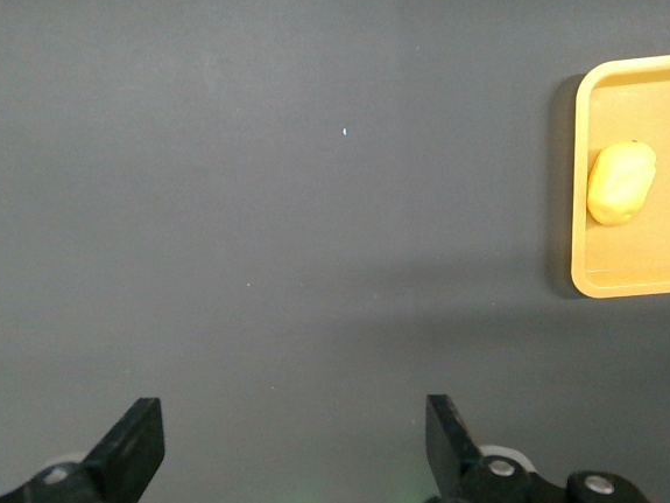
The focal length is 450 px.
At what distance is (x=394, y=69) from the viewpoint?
0.508 m

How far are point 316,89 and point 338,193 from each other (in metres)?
0.121

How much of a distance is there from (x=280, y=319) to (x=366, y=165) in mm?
222

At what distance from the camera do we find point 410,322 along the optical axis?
58.0cm

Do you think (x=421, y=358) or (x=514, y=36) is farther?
(x=421, y=358)

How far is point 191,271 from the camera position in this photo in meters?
0.566

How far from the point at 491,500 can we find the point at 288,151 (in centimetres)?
47.5

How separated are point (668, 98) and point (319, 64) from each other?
15.39 inches

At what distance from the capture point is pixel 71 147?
530mm

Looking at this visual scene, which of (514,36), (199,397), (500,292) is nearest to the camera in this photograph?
(514,36)

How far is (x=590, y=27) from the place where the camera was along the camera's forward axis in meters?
0.496

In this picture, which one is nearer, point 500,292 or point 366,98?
point 366,98

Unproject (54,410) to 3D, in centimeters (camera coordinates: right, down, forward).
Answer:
(-39.3, 22.2, 61.5)

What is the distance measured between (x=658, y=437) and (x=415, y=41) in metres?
0.609

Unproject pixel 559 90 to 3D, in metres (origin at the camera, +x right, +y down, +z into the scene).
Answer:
(0.253, -0.181, 0.512)

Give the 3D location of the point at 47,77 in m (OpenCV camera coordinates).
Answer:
(-0.333, -0.201, 0.511)

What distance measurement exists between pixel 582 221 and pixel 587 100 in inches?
5.17

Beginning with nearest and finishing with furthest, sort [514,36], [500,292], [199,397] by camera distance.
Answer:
[514,36] < [500,292] < [199,397]

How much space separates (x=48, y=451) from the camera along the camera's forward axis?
0.631 m

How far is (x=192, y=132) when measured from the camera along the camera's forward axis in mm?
525

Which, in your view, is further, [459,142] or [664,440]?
[664,440]

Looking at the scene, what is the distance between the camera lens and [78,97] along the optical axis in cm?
51.6

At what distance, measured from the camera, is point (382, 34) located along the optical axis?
0.499 meters
